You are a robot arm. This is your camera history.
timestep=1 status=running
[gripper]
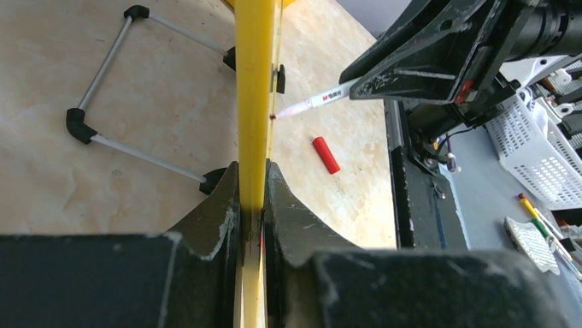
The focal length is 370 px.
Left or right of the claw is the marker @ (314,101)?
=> Right.
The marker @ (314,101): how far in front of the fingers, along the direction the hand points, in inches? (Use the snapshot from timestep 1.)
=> 4.4 in.
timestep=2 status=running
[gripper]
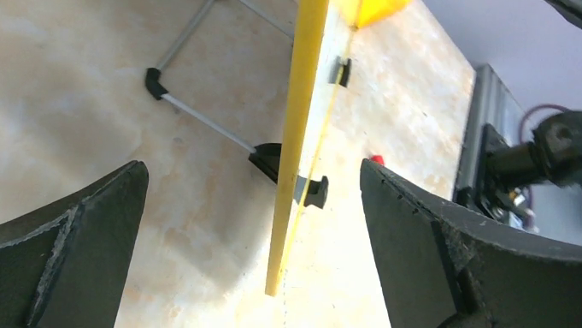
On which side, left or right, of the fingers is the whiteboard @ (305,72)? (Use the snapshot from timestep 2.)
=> Right.
